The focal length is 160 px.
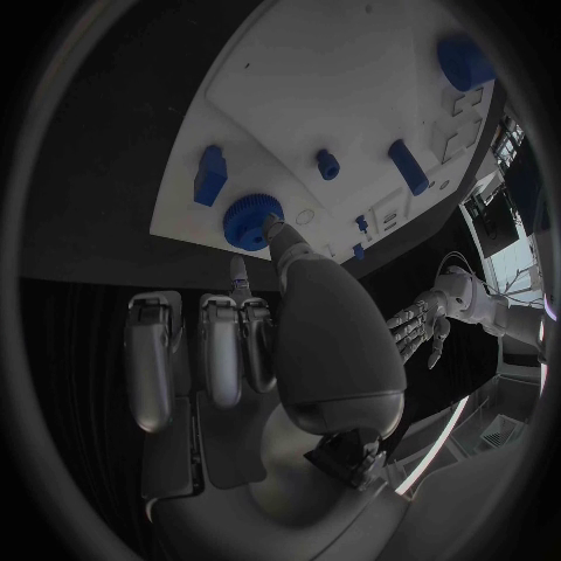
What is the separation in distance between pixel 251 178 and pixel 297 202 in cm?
5.7

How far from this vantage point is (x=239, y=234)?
140 mm

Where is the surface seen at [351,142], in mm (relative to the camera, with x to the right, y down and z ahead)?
(53, -78, 88)

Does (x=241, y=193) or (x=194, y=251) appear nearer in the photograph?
(x=241, y=193)

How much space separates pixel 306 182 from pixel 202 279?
8.01 inches

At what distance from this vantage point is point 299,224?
0.618 feet

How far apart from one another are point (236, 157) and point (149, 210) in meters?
0.087

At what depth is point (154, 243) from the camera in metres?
0.139

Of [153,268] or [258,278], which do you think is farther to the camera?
[258,278]

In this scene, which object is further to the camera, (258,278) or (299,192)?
(258,278)

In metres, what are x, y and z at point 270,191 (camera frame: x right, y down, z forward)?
(-0.005, -0.063, 0.130)

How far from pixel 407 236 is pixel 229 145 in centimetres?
51.4

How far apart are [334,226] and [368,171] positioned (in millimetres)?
100

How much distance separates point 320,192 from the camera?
12.8 cm

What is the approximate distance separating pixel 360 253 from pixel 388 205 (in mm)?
123

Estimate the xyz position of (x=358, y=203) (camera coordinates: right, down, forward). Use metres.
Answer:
(0.107, -0.080, 0.181)

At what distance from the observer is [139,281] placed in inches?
7.05

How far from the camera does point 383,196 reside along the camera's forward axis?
178 mm

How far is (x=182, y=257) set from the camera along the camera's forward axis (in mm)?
177

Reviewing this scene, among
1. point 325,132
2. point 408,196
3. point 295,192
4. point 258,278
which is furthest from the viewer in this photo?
point 258,278

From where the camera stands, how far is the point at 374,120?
0.242ft

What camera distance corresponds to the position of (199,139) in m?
0.074

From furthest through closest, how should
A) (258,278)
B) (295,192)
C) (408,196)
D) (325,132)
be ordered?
(258,278) → (408,196) → (295,192) → (325,132)
